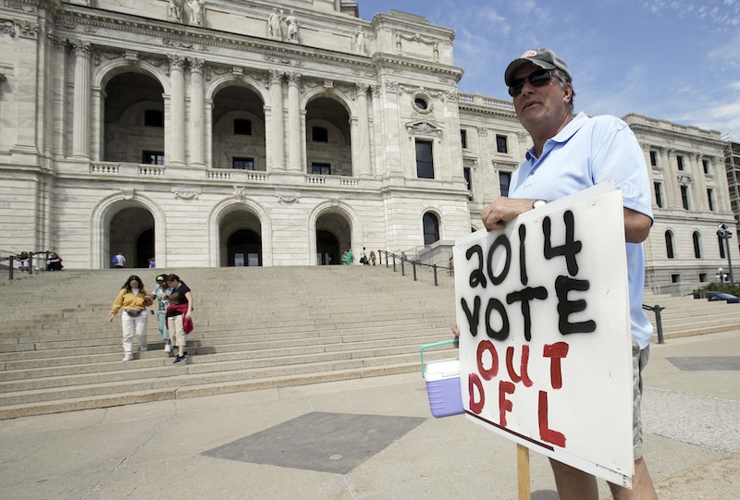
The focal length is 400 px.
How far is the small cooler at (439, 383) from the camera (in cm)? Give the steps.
Edge pixels: (438, 341), (445, 417)
Physical span ≈ 36.1 cm
Span in the image = √((445 - 438)² + (417 - 341)²) = 76 px
Depth = focal length × physical span / span in the image = 400 × 36.1 / 76 = 190.0 cm
